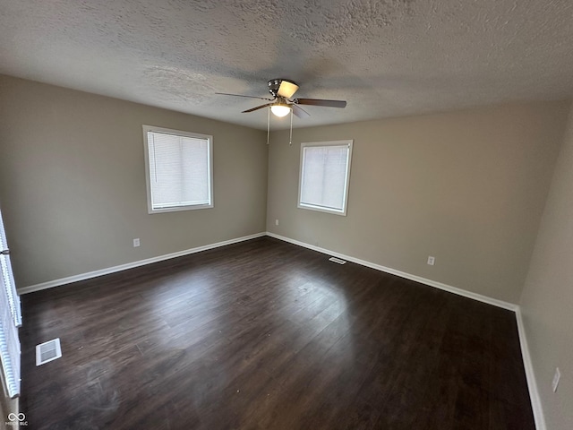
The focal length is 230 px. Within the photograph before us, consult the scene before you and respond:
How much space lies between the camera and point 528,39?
1.37 metres

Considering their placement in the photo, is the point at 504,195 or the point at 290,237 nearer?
the point at 504,195

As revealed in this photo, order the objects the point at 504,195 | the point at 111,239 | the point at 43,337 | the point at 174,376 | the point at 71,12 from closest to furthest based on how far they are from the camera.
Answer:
1. the point at 71,12
2. the point at 174,376
3. the point at 43,337
4. the point at 504,195
5. the point at 111,239

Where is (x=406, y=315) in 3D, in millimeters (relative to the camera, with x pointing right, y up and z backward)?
(1357, -1144, -2580)

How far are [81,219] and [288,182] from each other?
3.45m

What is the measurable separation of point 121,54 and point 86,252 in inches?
101

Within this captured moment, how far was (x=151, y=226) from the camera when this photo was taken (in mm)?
3631

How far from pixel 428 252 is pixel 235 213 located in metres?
3.55

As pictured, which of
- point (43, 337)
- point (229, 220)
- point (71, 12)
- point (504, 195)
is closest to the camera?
point (71, 12)

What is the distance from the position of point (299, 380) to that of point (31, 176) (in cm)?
353

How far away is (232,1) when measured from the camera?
120 cm

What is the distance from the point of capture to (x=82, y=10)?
1.31 m

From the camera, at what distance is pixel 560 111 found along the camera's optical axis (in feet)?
7.65

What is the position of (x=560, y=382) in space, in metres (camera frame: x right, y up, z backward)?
(1.61, -0.98, -1.33)

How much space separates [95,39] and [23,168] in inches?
76.6

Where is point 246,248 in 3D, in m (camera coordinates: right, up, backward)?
(-0.80, -0.68, -4.59)

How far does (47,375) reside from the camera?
5.48 feet

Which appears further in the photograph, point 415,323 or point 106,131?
point 106,131

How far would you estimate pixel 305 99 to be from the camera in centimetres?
215

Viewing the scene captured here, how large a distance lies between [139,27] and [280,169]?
368 centimetres

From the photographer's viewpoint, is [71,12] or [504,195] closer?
[71,12]

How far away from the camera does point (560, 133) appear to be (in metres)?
2.35

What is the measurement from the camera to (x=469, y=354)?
205 centimetres
